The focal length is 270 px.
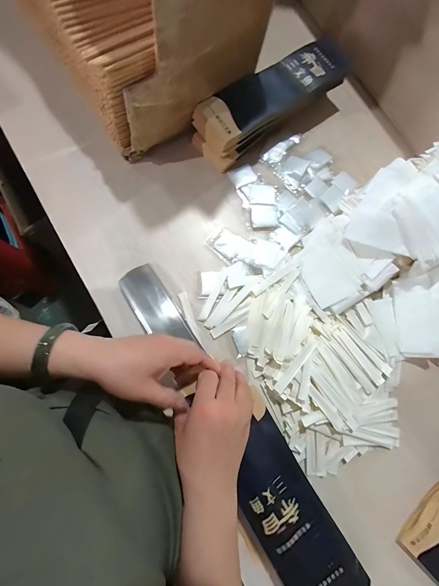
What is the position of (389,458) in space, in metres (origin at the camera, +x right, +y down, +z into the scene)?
(0.263, 0.254, 0.421)

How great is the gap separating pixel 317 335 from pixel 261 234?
0.180 m

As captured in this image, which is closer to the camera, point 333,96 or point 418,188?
point 418,188

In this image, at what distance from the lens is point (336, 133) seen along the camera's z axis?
0.516 metres

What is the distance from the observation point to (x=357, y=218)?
1.295ft

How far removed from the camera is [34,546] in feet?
0.554

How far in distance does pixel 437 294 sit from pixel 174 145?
46.7cm

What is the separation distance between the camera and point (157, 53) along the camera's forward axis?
320 millimetres

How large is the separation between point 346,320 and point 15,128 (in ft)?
2.044

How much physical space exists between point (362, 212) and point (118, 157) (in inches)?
15.25

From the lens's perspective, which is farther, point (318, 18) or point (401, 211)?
point (318, 18)

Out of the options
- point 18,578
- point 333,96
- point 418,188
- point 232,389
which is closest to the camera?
point 18,578

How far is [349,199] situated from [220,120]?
0.232 metres

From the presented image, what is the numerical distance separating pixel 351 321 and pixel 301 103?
36.9 centimetres

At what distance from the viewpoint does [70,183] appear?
444mm

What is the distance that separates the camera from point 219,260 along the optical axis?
432 millimetres

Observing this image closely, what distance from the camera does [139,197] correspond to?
1.469 feet

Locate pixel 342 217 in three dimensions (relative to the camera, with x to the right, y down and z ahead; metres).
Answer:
(0.195, -0.119, 0.430)

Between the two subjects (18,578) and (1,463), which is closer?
(18,578)

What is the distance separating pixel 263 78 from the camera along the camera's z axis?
43.7cm

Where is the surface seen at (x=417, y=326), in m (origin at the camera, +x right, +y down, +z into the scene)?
(0.290, 0.048, 0.401)

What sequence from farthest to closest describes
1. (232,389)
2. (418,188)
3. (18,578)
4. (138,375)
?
1. (418,188)
2. (232,389)
3. (138,375)
4. (18,578)

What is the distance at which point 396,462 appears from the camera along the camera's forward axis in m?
0.413
